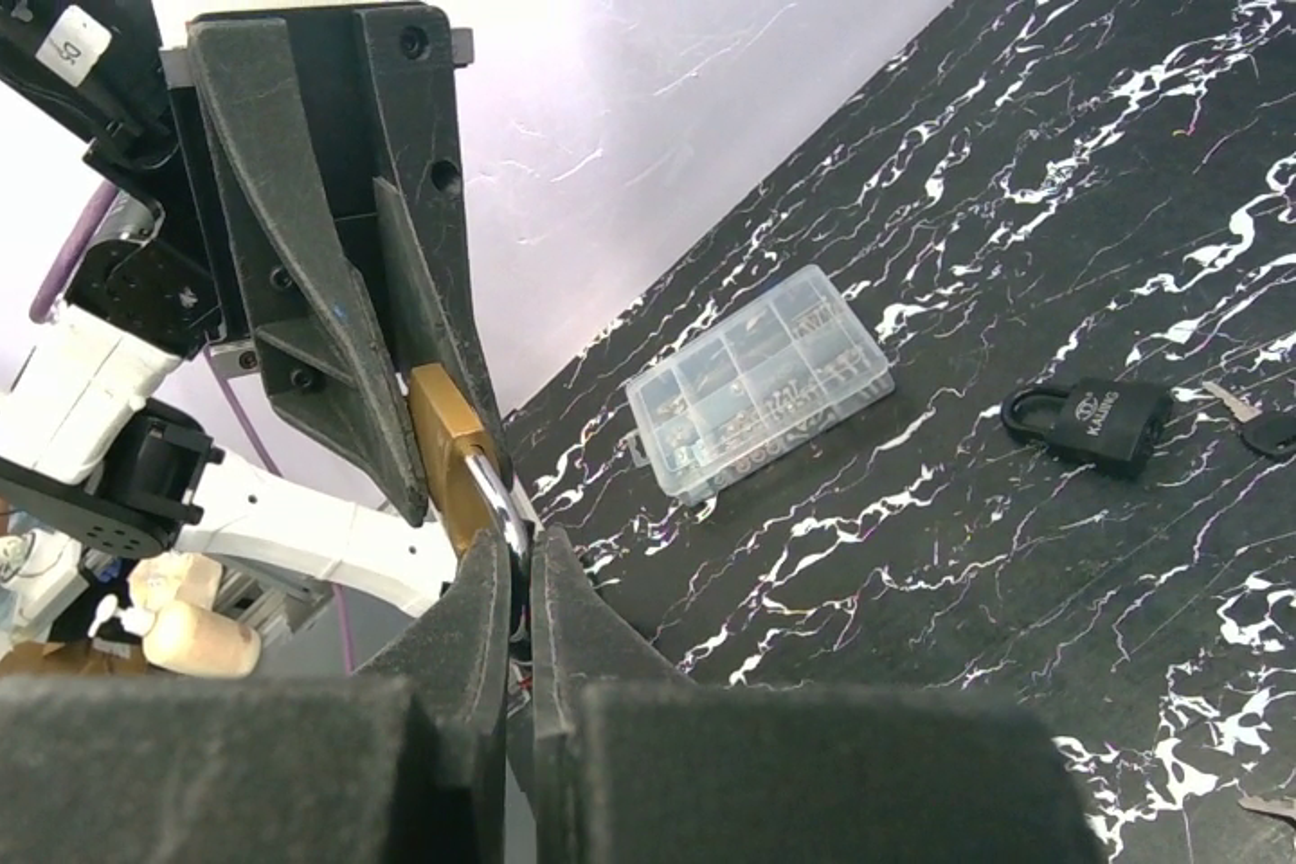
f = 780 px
how wide the black padlock is? (Unit: centimetres) Reply in plain English.
Just about 5.6 cm.
